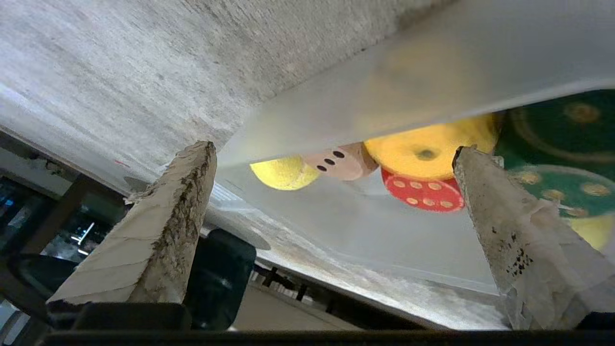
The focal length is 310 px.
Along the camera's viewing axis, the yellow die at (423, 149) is 160 mm out.
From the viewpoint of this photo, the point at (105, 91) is 471 mm away.
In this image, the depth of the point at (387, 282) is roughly 765 mm.
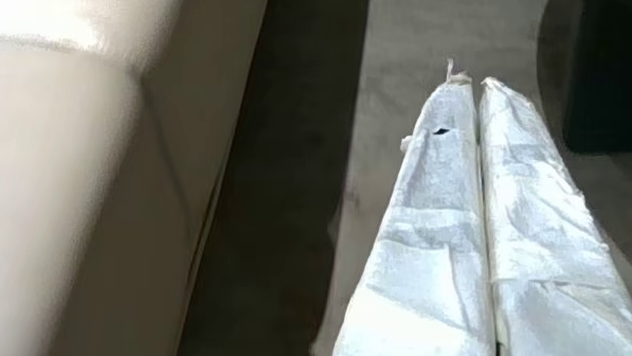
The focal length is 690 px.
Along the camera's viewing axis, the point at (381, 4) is 1131 mm out.
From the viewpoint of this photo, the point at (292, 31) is 1094 mm away.
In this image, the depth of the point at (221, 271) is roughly 848 mm.
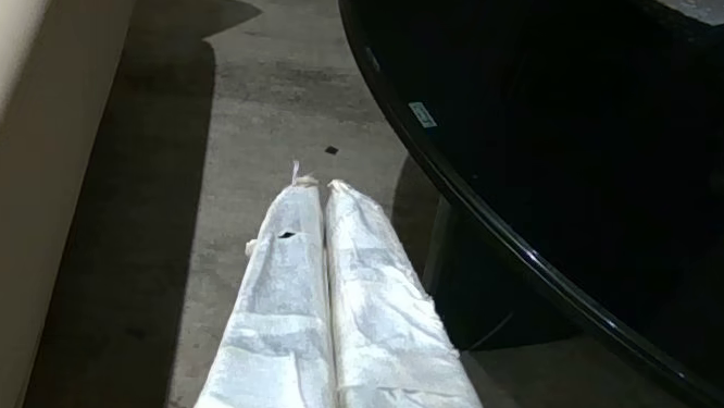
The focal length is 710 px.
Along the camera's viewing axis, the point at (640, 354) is 396 mm out.
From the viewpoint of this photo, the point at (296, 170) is 1062 mm away.
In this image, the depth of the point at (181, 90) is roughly 1137 mm.
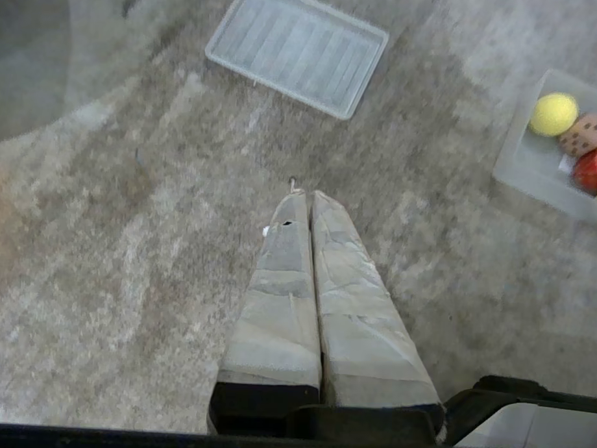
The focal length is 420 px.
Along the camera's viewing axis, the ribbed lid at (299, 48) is 727 mm out.
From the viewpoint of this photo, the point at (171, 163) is 661 mm away.
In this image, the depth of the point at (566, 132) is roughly 707 mm.
